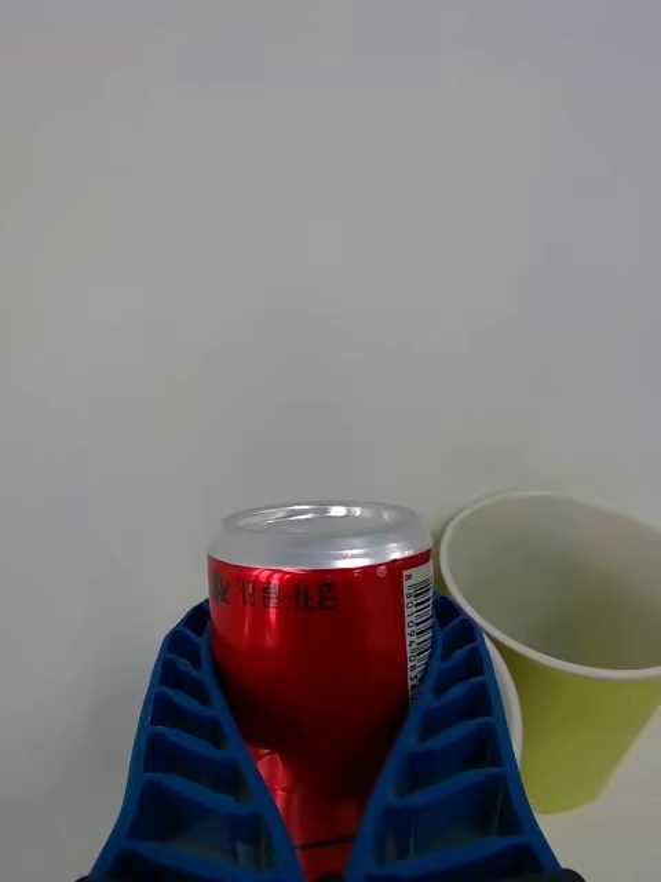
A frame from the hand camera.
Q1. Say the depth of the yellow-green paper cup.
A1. 21.1 inches

